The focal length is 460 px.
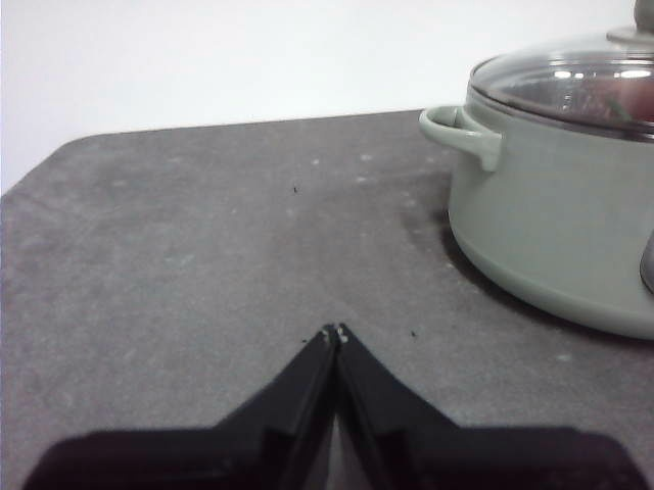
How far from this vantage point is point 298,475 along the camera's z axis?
3.09 inches

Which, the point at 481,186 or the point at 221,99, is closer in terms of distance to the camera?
the point at 481,186

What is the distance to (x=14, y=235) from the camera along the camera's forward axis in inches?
18.32

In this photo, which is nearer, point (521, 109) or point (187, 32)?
point (521, 109)

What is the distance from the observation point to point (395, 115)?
0.745 metres

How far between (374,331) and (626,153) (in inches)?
7.07

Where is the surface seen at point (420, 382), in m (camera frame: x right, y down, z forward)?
(0.051, 0.082, 0.278)

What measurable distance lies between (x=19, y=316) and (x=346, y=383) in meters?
0.352

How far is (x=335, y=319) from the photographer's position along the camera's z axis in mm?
330

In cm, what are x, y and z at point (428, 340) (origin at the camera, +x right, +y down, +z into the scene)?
(6.3, 6.3, 30.8)

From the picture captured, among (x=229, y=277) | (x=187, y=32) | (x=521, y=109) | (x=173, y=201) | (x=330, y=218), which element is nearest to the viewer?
(x=521, y=109)

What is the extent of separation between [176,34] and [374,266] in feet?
1.741

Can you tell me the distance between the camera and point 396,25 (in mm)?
724

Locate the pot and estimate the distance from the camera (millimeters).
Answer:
(551, 224), 269 millimeters

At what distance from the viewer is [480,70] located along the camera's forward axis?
1.147 ft

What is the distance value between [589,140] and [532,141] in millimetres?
30

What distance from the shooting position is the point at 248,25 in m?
0.702

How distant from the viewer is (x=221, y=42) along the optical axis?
70.9cm
